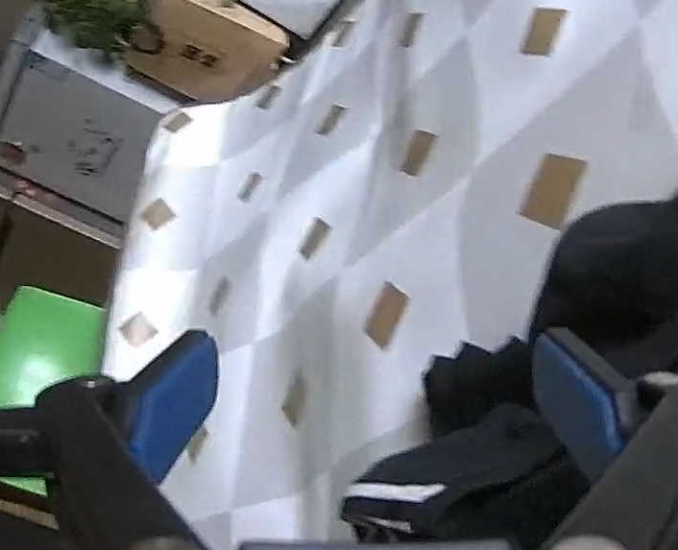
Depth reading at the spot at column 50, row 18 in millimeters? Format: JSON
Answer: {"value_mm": 1761}
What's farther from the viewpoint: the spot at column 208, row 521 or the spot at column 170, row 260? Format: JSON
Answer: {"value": "spot at column 170, row 260"}
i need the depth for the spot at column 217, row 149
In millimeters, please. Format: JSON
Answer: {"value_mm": 1099}
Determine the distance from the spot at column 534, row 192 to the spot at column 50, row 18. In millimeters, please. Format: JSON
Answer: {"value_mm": 1743}
